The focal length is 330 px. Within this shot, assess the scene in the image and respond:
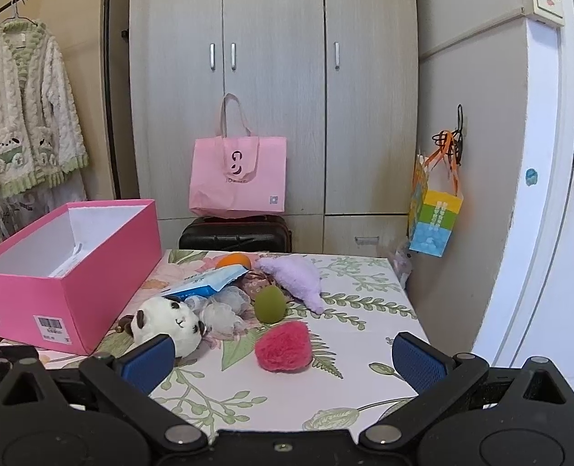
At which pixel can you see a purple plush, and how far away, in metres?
[295,277], 0.444 metres

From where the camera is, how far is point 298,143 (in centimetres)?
116.7

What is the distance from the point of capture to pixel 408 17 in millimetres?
1000

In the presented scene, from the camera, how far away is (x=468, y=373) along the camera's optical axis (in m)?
0.075

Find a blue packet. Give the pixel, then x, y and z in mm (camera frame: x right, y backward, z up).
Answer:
(209, 286), at (-90, -383, -61)

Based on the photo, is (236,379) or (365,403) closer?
(365,403)

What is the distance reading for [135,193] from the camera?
1384 mm

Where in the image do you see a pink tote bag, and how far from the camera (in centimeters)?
[239, 177], 108.1 centimeters

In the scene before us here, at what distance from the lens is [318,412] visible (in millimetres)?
285

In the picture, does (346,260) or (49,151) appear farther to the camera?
(49,151)

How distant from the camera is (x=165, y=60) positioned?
1.034m

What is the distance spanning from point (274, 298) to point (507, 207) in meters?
0.549

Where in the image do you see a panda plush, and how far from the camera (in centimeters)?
[168,325], 31.7 centimeters

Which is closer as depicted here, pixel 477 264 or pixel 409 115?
pixel 477 264

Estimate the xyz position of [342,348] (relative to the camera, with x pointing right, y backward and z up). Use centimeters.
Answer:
(6.5, -37.3, -13.3)

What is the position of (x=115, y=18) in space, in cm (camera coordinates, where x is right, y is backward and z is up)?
(-72.4, -110.0, 94.2)

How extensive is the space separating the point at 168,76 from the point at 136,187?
1.813 ft

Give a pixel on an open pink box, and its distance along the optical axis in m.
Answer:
(64, 288), 0.299 m

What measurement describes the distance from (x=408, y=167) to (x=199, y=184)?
2.496 feet

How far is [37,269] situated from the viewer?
0.466m

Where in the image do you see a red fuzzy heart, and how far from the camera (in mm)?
(284,347), 326 mm

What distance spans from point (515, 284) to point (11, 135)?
1.515 metres

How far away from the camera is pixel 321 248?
4.341 ft
